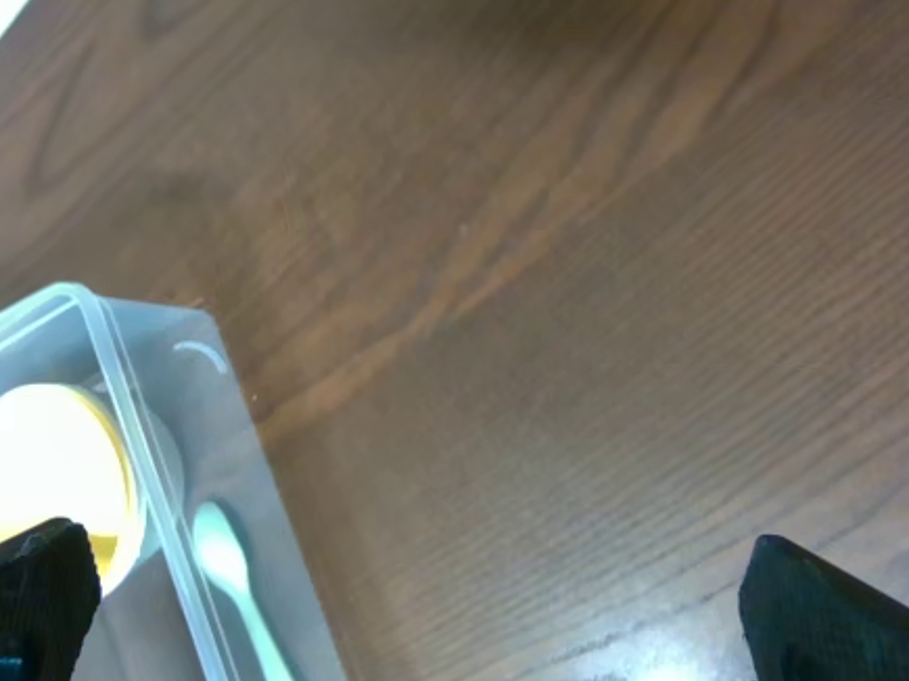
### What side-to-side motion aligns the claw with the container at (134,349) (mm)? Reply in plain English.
The left-right offset of the container with respect to the end effector is 127 mm left.

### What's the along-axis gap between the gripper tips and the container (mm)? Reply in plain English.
Along the tool axis, the container sits beyond the tool tip by 205 mm.

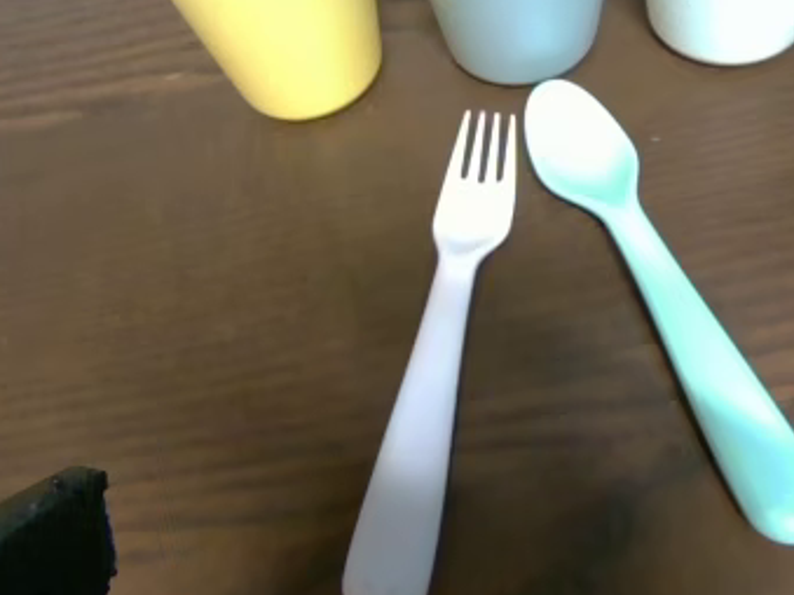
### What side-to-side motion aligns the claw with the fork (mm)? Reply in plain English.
The left-right offset of the fork with respect to the end effector is 18 mm left.

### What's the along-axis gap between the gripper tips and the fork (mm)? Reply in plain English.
Along the tool axis, the fork sits beyond the tool tip by 69 mm.

